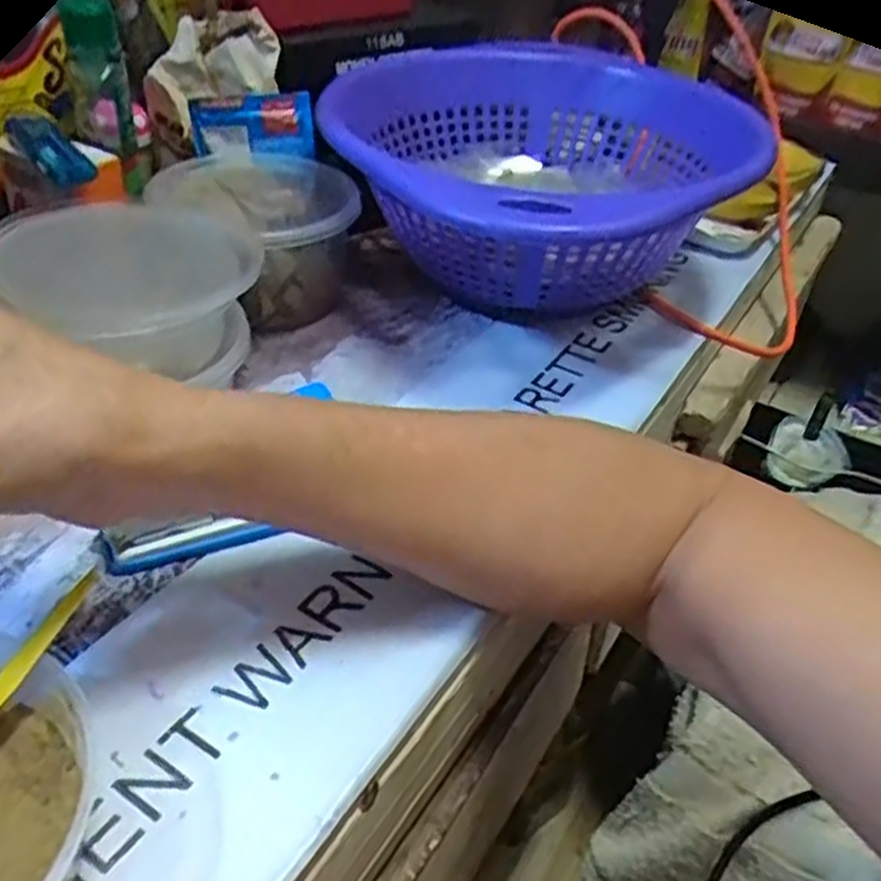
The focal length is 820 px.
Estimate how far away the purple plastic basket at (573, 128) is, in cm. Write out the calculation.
Edge pixels: (317, 128), (773, 131)
Actual span ≈ 30.0 cm
Span in the image = √((773 − 317)² + (131 − 128)²) = 456 px
Distance from the camera = focal length × actual span ÷ span in the image = 820 × 30.0 ÷ 456 = 53.9 cm
